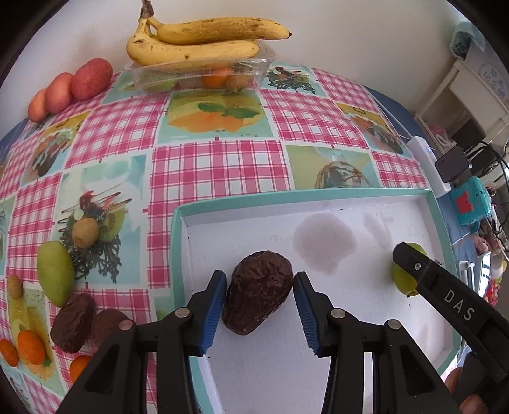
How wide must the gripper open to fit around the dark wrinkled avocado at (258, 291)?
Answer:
roughly 35 mm
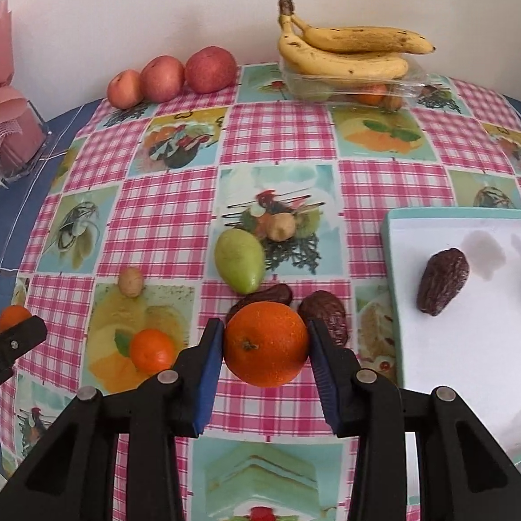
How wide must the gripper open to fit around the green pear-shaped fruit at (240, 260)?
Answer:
roughly 38 mm
